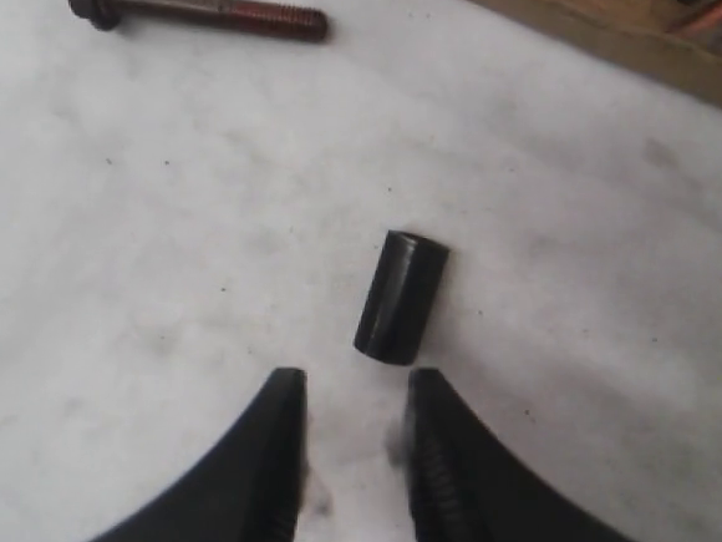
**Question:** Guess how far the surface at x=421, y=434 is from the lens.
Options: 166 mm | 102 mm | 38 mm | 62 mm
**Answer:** 102 mm

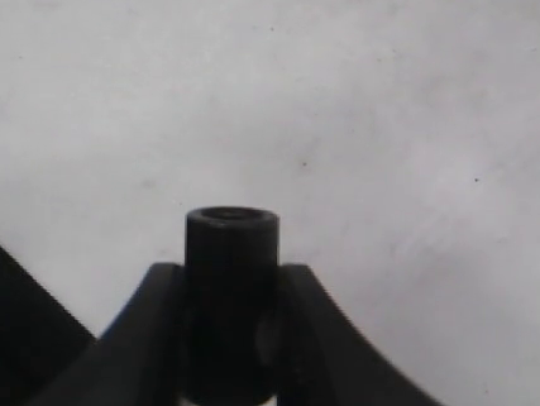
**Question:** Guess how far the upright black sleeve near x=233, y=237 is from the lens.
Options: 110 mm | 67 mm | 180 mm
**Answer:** 110 mm

